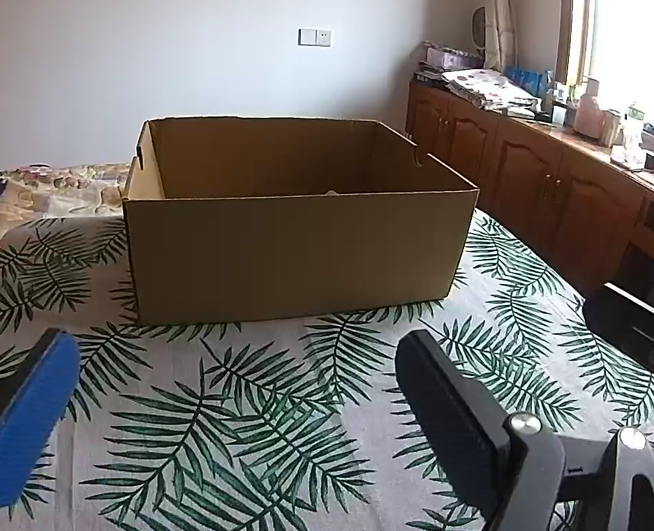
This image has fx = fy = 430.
**depth of the box located at [299, 255]**
Roughly 34 centimetres from the viewpoint.

**Tell me how far into the scene the leaf-print bed located at [243, 451] sits, measured from the camera.**
That's 26 centimetres.

**Using depth, how far is the box located at [299, 255] from the leaf-print bed located at [243, 451]?**
Best guess: 16 centimetres.

**Hey, which is nearer the camera, the spot at pixel [136, 218] or the spot at pixel [106, 19]?**
Closer: the spot at pixel [136, 218]

**Tell me how far into the scene the spot at pixel [124, 84] sits, measured from the camera.**
The spot at pixel [124, 84] sits about 176 centimetres away.

**Find the distance between the spot at pixel [380, 88] and the camera.**
Estimated at 221 centimetres.

**Is the spot at pixel [376, 378] in front of the spot at pixel [68, 122], as seen from the camera?**
Yep

**How much distance separates the camera from the spot at pixel [435, 121]?**
I'd say 210 centimetres.

